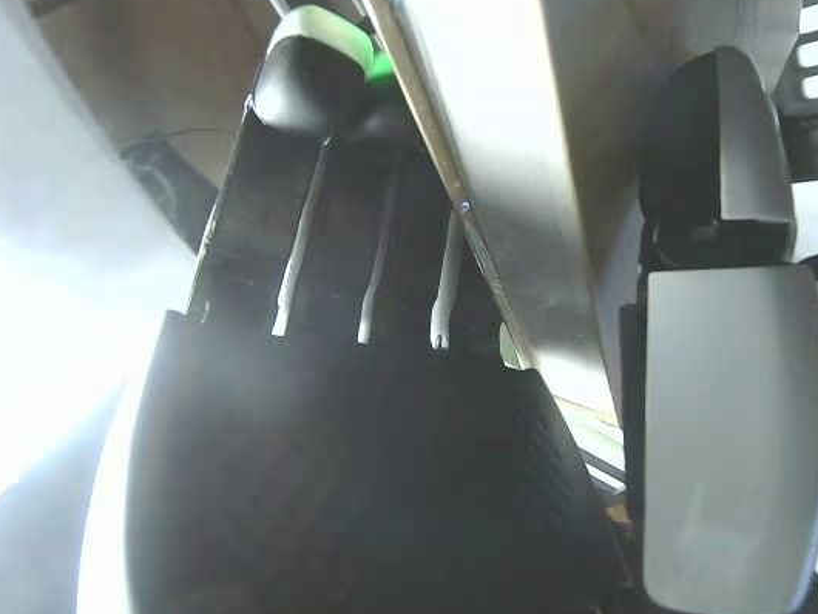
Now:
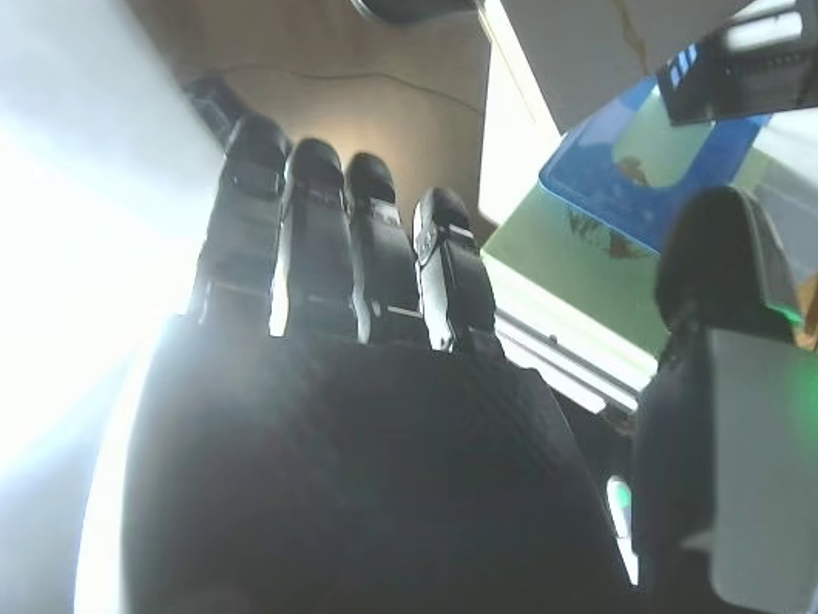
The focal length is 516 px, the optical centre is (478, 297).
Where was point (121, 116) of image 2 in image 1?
[56, 187]
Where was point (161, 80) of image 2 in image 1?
[102, 149]
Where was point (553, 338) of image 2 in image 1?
hidden
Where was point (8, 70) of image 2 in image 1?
out of view
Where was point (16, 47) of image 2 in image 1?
out of view
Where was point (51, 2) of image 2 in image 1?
out of view
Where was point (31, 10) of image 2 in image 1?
out of view
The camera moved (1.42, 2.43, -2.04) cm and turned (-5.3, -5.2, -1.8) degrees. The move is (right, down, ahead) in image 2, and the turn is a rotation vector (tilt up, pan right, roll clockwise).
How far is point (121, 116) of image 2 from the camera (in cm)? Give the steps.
Same point in image 1: (56, 187)
Lens distortion: too large to triangulate
Depth ≈ 48.8 cm
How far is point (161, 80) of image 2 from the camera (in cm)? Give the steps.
Same point in image 1: (102, 149)
Lens distortion: too large to triangulate
Depth ≈ 50.0 cm
